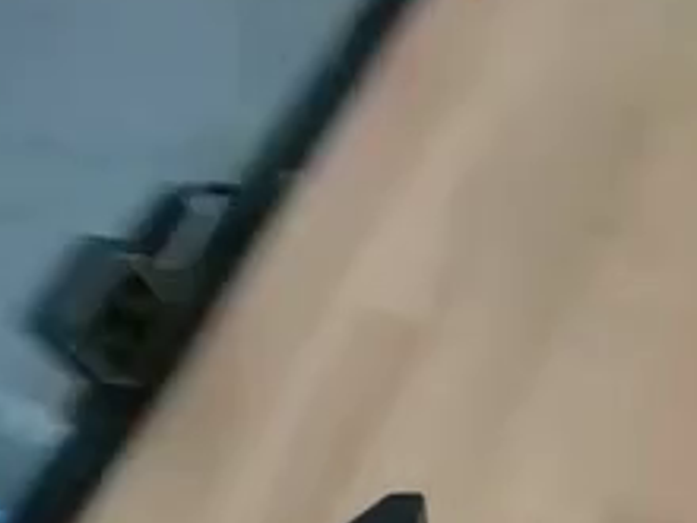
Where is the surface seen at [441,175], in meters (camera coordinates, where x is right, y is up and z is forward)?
(0.043, 0.038, 0.466)

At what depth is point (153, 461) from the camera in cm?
41.9

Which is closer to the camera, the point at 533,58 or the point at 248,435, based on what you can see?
the point at 248,435

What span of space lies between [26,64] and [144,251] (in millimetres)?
1507

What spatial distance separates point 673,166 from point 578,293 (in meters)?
0.077

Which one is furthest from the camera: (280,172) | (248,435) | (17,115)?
(17,115)

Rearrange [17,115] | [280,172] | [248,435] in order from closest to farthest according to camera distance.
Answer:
[248,435] < [280,172] < [17,115]

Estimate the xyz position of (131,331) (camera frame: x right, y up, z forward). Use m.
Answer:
(-0.082, -0.028, 0.419)

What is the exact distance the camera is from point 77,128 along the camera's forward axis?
1.716 m

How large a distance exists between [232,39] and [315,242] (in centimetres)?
134.0

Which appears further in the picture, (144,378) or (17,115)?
(17,115)

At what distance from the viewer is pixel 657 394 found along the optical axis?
1.237 ft

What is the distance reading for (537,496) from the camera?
367mm

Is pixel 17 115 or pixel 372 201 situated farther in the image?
pixel 17 115

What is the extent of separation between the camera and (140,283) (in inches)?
16.51

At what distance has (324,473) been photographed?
39.6 cm

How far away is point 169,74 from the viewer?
1733 millimetres

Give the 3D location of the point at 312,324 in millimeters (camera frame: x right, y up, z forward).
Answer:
(-14, -27, 437)

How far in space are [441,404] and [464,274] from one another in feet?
0.201

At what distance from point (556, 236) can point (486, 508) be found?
125 mm

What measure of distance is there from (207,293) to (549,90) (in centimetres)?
18.1

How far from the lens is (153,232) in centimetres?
43.4

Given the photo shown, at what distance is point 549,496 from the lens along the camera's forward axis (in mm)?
366
